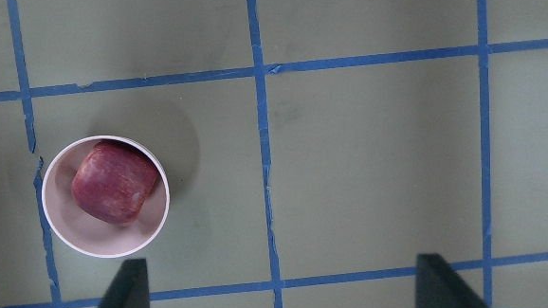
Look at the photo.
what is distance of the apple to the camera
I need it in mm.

421

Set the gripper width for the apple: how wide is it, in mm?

69

